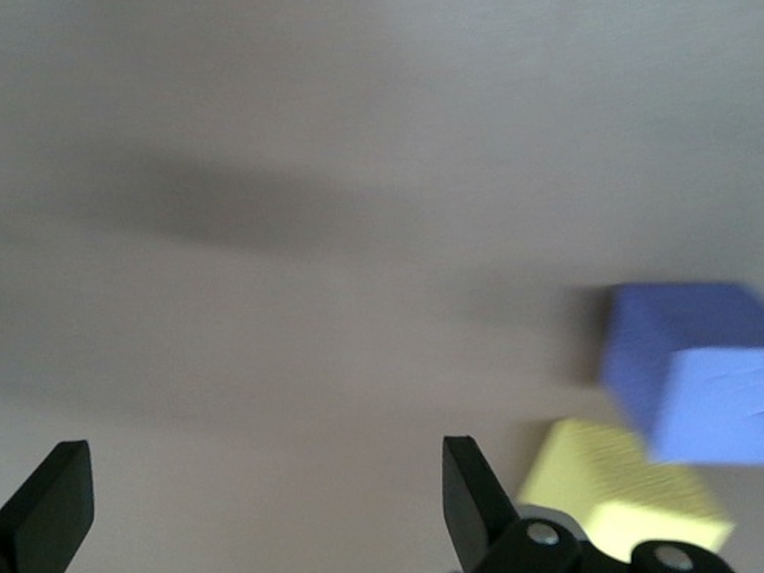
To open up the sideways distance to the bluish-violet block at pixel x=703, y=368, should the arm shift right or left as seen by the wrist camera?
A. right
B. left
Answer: B
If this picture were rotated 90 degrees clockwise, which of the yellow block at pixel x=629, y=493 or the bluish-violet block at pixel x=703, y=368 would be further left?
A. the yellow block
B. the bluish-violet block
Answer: A
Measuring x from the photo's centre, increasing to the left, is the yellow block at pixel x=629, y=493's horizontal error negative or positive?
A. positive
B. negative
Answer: B
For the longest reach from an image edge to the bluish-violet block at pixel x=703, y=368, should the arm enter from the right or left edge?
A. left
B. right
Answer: A
